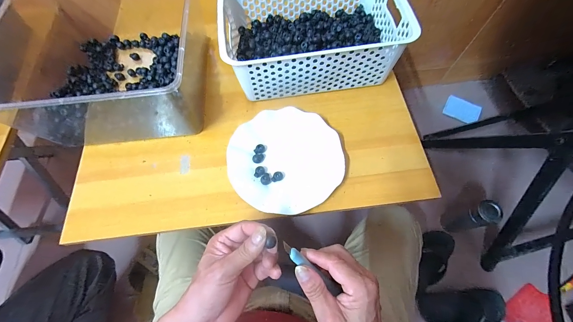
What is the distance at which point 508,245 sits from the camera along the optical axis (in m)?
0.677

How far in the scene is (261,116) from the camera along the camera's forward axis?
429 millimetres

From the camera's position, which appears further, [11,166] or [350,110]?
[11,166]

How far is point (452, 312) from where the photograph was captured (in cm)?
73.7

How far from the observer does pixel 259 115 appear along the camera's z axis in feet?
1.408

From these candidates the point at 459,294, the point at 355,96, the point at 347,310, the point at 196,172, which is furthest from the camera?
the point at 459,294

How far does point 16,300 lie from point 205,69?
2.076ft

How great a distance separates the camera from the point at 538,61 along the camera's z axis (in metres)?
0.864

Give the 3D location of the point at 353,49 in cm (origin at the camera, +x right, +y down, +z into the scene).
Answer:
(10.3, -17.0, 37.4)

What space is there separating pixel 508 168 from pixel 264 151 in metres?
0.955

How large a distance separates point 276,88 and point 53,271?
65.2 centimetres

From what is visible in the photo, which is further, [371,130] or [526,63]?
[526,63]

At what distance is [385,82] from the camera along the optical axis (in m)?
0.476

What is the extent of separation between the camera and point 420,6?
2.918ft

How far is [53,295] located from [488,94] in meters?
1.545

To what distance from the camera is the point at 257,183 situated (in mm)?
392

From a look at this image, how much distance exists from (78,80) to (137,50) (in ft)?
0.427

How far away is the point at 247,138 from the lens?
1.361 feet

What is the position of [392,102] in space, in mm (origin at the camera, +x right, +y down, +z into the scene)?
(195, -108, 450)

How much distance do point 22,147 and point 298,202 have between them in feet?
2.583

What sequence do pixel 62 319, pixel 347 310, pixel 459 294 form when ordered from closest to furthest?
pixel 347 310, pixel 62 319, pixel 459 294

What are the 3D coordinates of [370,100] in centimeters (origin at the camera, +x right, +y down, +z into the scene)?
(15.6, -11.3, 45.7)

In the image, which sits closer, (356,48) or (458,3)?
(356,48)
